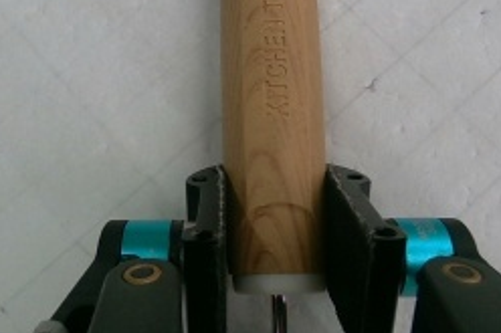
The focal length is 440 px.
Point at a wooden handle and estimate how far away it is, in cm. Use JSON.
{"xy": [271, 35], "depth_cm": 8.8}
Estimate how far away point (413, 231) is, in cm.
7.3
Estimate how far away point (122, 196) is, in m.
0.11
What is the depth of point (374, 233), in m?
0.07
